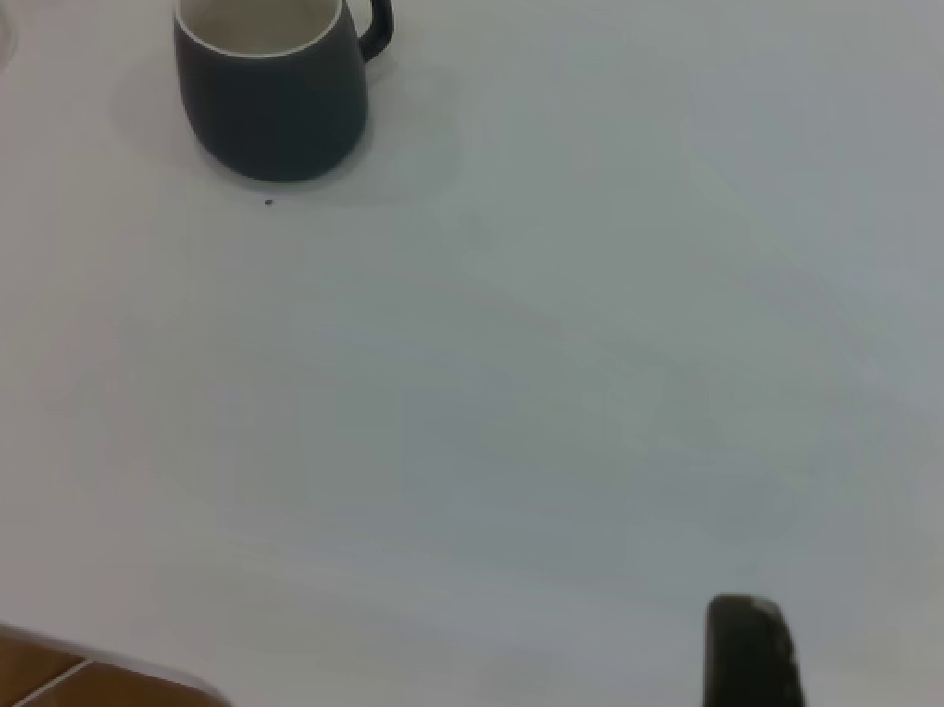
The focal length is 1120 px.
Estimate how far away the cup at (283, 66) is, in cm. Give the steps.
True span ~ 9.2 cm
Edge pixels: (176, 53), (364, 76)
Span in pixels = sqrt((364 - 176)**2 + (76 - 53)**2) = 189 px
Distance = focal length * true span / span in pixels = 1120 * 9.2 / 189 = 54.5 cm
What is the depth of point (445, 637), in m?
0.476
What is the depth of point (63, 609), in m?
0.474
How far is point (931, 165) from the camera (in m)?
0.628
